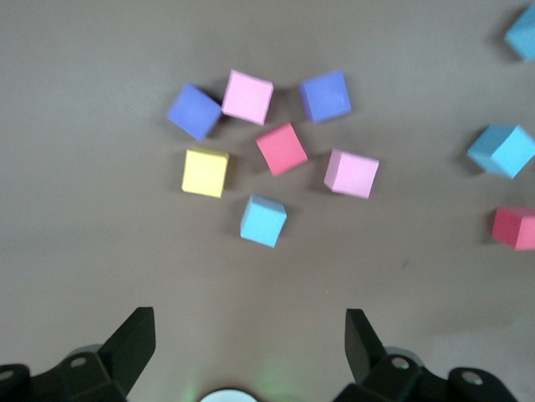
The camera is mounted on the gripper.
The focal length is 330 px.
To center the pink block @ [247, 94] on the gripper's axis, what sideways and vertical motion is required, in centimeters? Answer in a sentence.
It's 2.3 centimeters left and 19.5 centimeters up in the gripper's frame.

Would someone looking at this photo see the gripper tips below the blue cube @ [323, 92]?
Yes.

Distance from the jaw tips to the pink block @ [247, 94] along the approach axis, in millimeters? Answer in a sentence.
In the gripper's forward direction, the gap from the tips to the pink block @ [247, 94] measures 325 millimeters.

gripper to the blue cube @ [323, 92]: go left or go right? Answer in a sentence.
To center on the blue cube @ [323, 92], the arm must translate right.

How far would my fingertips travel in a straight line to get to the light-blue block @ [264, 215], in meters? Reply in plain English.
Straight-line range from the fingertips to the light-blue block @ [264, 215]: 0.359 meters.

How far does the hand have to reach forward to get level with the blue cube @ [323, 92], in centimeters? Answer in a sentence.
Moving straight along its axis, the tool tip reaches the level of the blue cube @ [323, 92] after 33.4 centimeters.

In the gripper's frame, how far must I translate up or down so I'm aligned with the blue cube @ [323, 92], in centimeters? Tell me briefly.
The gripper should go 20.0 centimeters up.

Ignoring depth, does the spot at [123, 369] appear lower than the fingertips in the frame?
Yes.

